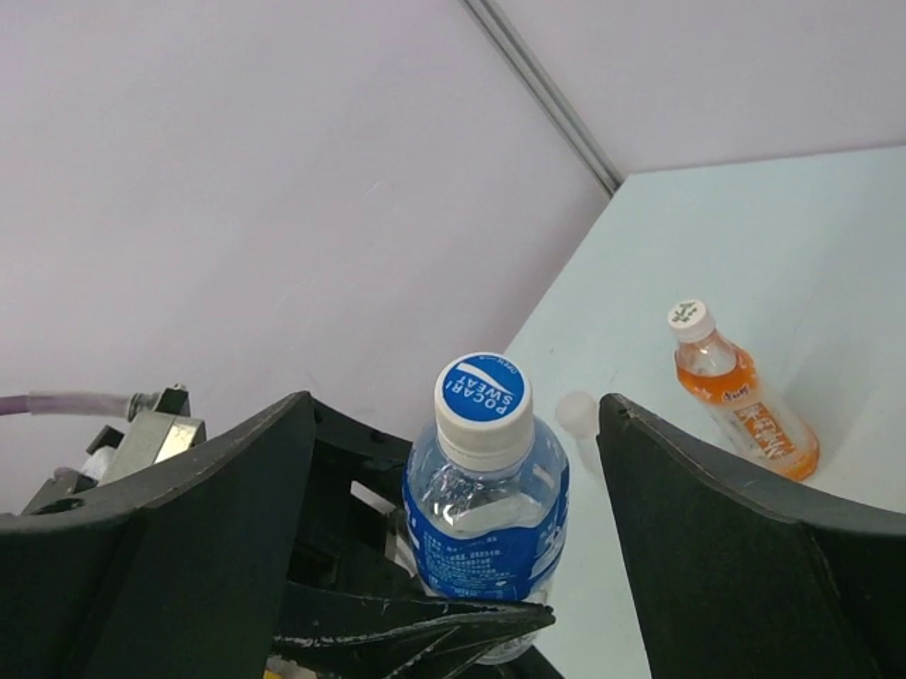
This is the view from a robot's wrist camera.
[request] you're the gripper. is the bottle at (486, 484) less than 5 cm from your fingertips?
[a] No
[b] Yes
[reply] b
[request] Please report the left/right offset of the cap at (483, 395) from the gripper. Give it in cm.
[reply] 0.8 cm to the right
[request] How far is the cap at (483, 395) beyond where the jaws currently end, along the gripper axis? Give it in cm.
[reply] 0.8 cm
